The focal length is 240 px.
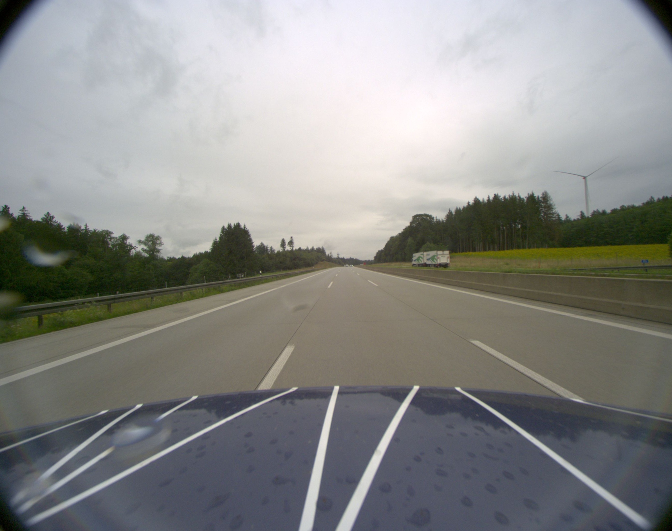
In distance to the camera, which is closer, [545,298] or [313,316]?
[313,316]

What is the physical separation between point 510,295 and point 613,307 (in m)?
3.97

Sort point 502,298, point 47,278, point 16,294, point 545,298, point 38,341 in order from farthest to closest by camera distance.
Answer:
point 47,278 > point 16,294 > point 502,298 > point 545,298 > point 38,341

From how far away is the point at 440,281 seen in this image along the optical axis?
17.9 m

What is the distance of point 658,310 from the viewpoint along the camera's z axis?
5.57 meters

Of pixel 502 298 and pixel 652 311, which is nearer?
pixel 652 311

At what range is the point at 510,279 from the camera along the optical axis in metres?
10.5

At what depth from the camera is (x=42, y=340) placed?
242 inches

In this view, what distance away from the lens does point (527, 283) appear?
953 cm

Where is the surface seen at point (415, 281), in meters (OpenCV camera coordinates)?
(6.61, 1.15, 19.86)

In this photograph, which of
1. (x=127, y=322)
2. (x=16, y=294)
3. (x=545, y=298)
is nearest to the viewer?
(x=127, y=322)

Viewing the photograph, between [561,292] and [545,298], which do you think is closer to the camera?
[561,292]

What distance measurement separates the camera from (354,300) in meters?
11.0

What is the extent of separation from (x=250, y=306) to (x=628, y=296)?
12.2 m

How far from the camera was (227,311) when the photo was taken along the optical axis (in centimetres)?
947

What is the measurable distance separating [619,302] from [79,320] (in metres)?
16.1

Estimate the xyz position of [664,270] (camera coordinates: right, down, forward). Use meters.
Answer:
(27.17, 0.17, 19.62)

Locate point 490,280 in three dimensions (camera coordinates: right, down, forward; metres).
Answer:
(7.75, 0.61, 11.94)

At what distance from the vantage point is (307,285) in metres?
20.8

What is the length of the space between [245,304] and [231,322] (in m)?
3.70

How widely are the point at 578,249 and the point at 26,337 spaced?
105460 millimetres

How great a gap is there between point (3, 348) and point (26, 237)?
312ft

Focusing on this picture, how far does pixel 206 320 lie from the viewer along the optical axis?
7.83 m
